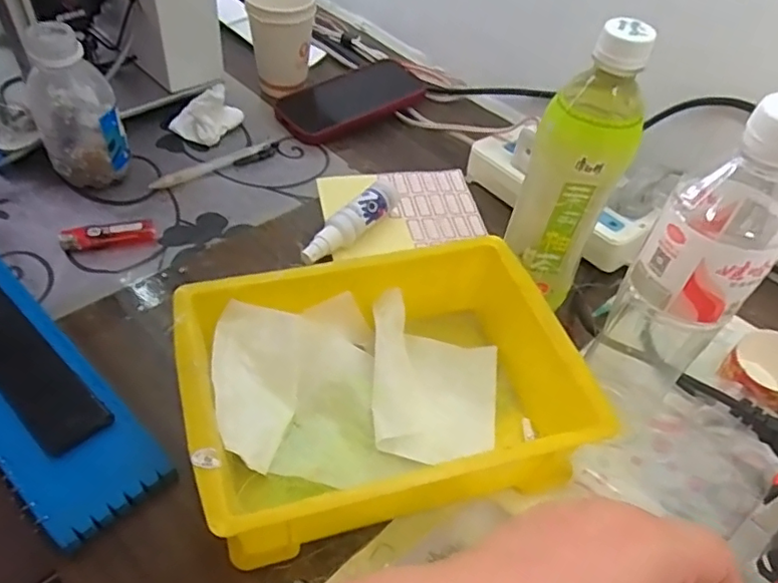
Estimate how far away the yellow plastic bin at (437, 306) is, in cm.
39.4
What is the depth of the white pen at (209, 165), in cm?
57.6
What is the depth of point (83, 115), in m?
0.48
